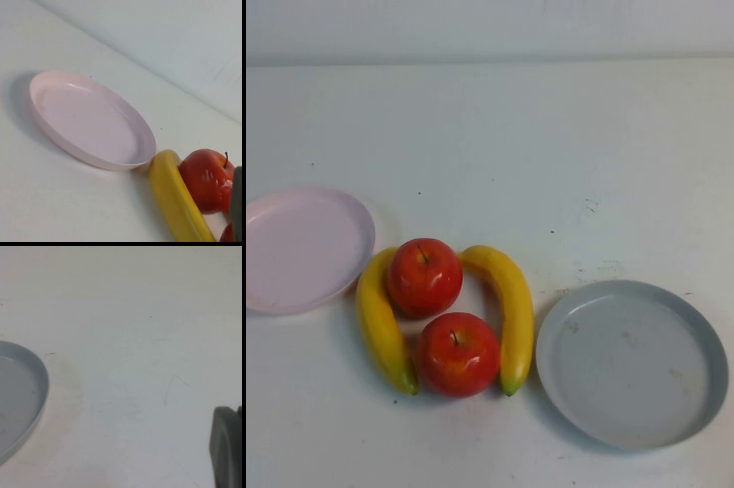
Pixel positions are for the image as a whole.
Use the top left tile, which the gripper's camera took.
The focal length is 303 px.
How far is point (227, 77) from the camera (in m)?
0.778
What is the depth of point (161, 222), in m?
0.339
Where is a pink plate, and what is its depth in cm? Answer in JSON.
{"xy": [90, 118], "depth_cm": 42.2}
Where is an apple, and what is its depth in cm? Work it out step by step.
Pixel: (207, 179)
Endpoints: (197, 150), (227, 210)
Apparent size = sqrt((227 - 197)^2 + (210 - 150)^2) = 67 px
Actual size: about 7.8 cm
Depth = focal length * actual size / apparent size = 303 * 7.8 / 67 = 35.3 cm
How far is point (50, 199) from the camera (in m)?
0.280
